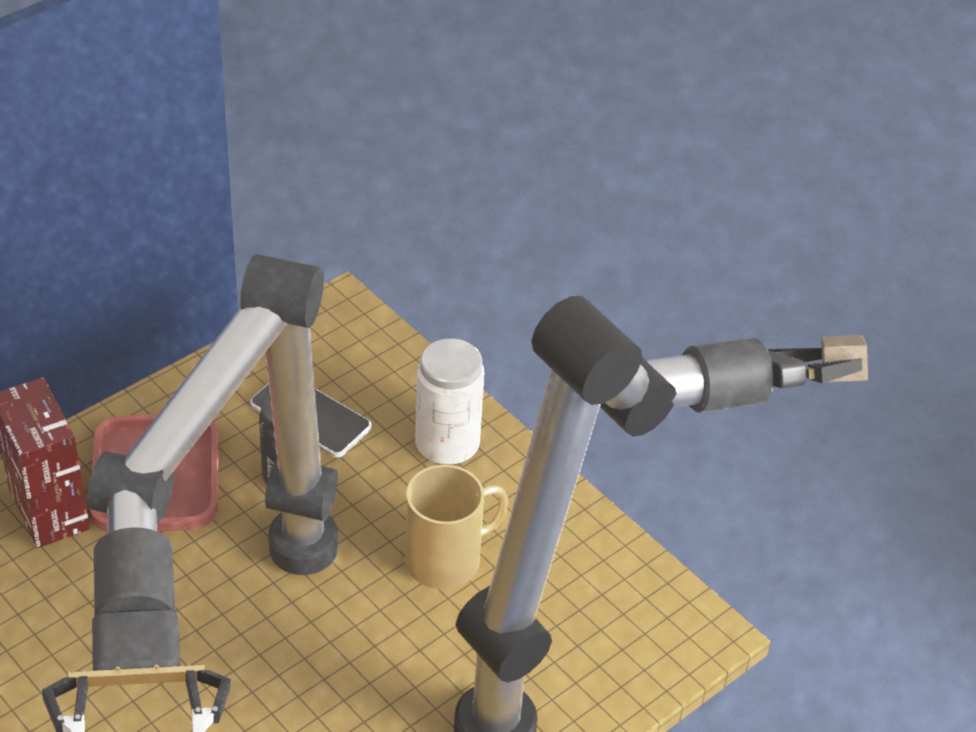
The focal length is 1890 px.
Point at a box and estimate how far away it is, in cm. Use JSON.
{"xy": [846, 351], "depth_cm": 191.3}
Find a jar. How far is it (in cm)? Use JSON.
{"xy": [449, 401], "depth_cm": 215.4}
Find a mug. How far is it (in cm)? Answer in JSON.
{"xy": [444, 542], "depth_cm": 205.0}
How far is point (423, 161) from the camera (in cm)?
360.2
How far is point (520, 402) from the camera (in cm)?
317.3
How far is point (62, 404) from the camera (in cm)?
268.3
